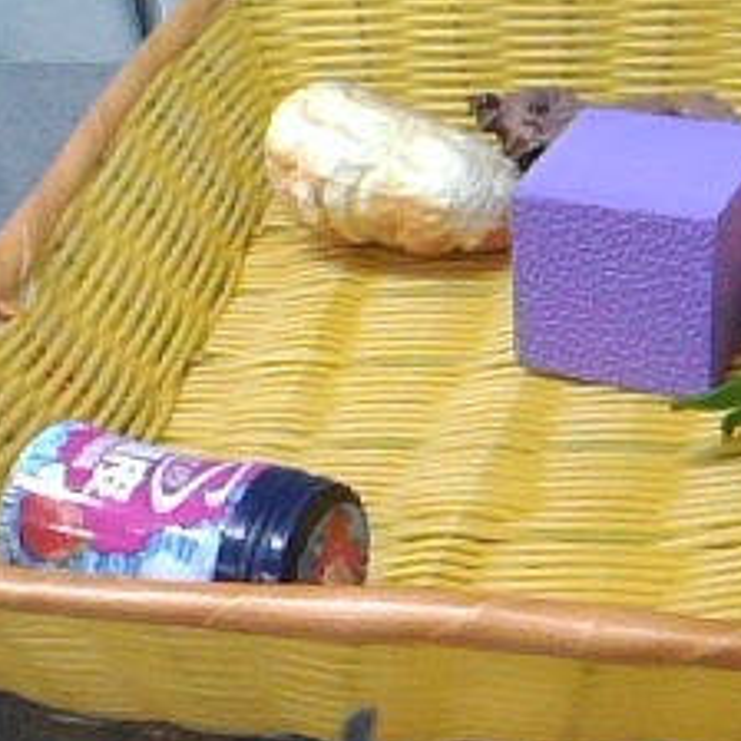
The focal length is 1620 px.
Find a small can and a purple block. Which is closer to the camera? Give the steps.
Small can: pixel (97, 501), depth ≈ 37.1 cm
Purple block: pixel (643, 216), depth ≈ 44.4 cm
Comparison: 37.1 < 44.4
Closer: small can
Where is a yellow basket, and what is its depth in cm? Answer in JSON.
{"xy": [597, 573], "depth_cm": 40.8}
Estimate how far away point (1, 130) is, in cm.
73.4
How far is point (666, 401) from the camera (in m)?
0.470
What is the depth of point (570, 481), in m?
0.442
